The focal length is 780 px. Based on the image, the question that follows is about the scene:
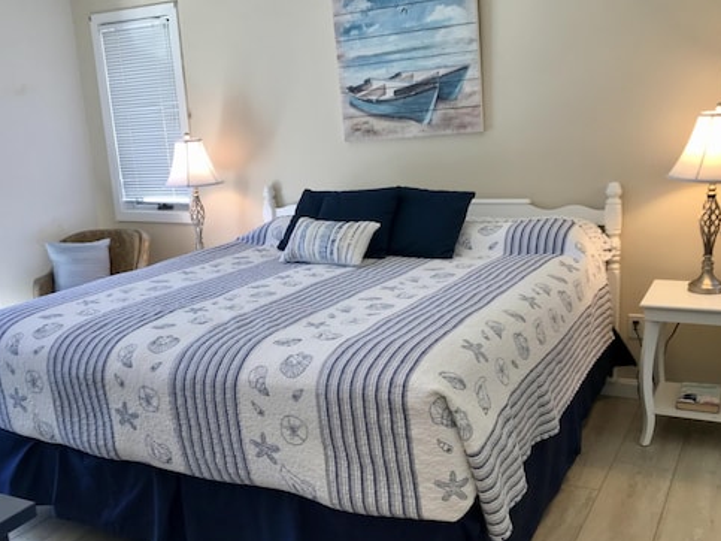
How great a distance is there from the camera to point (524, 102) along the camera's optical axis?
11.7 feet

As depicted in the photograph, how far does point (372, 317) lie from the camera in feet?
8.04

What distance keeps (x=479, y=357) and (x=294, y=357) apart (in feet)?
1.65

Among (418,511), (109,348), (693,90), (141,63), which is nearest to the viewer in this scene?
(418,511)

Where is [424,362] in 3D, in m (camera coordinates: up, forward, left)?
(-0.24, 1.98, -0.16)

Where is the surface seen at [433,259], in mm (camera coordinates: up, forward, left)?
(48, 3388, -317)

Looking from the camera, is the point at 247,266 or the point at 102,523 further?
the point at 247,266

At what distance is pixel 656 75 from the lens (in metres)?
3.29

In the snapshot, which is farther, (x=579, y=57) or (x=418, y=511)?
(x=579, y=57)

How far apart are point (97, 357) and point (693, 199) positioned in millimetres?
2470

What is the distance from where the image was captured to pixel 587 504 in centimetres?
262

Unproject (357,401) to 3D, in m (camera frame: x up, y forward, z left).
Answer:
(-0.33, 1.94, 0.01)

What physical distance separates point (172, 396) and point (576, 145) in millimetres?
2184

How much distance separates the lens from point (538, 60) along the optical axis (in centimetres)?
350

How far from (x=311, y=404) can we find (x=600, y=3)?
228cm

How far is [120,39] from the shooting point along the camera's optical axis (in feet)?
15.0

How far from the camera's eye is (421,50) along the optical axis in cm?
370

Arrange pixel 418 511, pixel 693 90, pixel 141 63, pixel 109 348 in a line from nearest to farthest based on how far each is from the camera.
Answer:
pixel 418 511 → pixel 109 348 → pixel 693 90 → pixel 141 63

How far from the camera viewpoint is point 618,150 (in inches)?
135

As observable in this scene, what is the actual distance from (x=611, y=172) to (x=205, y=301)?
1.86m

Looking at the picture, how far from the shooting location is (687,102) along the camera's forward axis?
10.7 ft

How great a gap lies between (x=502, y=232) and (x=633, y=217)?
22.6 inches

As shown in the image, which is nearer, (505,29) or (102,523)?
(102,523)
